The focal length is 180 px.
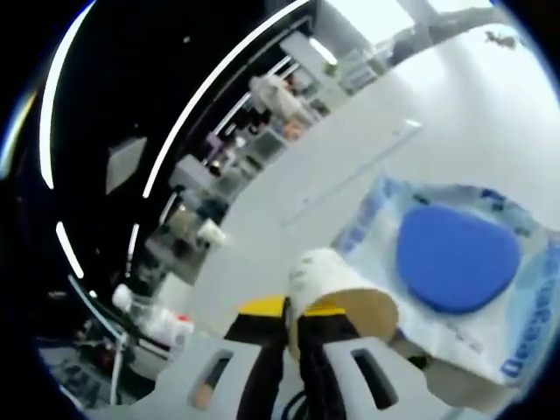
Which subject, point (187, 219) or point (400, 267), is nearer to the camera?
point (400, 267)

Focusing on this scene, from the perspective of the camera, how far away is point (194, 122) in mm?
4064

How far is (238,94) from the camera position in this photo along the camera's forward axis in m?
4.26

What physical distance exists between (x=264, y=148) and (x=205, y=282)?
185.8 centimetres

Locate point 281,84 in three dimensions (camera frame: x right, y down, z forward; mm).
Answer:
(-96, -1661, 1979)

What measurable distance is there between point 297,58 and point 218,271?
551.3cm

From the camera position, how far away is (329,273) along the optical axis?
9.8 centimetres

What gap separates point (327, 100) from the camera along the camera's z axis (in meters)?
2.39

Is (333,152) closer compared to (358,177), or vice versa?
(358,177)

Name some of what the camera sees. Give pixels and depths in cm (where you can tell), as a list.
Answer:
- pale blue wipes pack [455,262]
- tipped paper cup [337,293]: 8.0 cm

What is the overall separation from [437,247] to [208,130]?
565.5 cm

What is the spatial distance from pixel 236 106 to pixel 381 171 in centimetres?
530.6

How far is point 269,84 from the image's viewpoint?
1941 millimetres

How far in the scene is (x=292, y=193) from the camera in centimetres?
41.5

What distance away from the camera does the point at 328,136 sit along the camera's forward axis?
0.50 m

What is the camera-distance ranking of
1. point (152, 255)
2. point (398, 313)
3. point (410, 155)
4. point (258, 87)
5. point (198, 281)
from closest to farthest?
point (398, 313)
point (410, 155)
point (198, 281)
point (258, 87)
point (152, 255)

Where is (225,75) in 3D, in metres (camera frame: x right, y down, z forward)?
(-1.604, -3.485, 3.553)

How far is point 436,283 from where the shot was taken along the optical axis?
8.6 cm
